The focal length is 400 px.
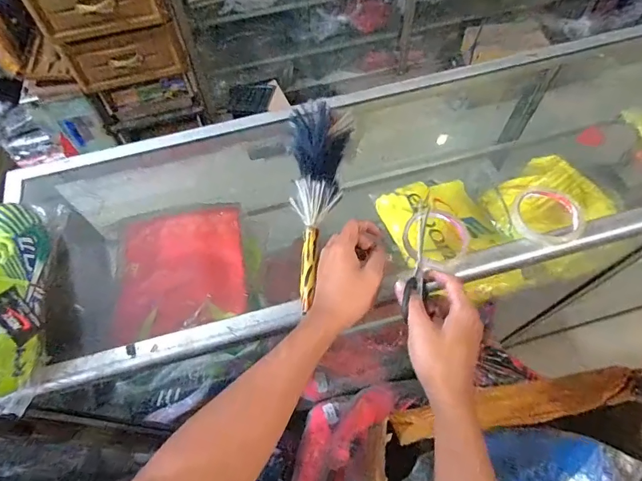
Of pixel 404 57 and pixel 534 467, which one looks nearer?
pixel 534 467

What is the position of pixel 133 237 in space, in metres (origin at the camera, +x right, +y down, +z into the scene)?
(-0.357, -0.005, 0.751)

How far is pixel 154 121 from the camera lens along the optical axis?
5.803 feet

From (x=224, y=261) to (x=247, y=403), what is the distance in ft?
1.090

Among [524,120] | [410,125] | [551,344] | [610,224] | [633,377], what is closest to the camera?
[610,224]

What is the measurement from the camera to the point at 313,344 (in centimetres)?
45.6

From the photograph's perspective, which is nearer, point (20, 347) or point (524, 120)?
point (20, 347)

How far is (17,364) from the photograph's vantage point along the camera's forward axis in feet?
1.428

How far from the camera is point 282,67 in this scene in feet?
6.150

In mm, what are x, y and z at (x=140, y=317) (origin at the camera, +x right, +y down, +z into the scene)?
(-295, 125, 647)

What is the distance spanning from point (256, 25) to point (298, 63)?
27.1cm

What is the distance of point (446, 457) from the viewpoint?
0.404 meters

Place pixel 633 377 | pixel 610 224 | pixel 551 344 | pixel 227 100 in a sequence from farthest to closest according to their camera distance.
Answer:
pixel 227 100
pixel 551 344
pixel 633 377
pixel 610 224

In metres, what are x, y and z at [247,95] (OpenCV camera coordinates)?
(-0.335, -0.657, 1.816)

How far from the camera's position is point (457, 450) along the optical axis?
0.399 meters

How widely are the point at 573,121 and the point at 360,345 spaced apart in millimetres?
897

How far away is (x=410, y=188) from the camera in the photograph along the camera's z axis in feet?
2.751

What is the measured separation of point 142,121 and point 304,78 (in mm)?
781

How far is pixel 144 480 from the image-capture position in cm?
35.8

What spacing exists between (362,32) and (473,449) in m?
1.874

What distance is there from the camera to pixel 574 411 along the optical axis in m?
0.700

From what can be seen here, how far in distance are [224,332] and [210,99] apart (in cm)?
152.3

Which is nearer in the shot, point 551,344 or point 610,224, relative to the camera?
point 610,224
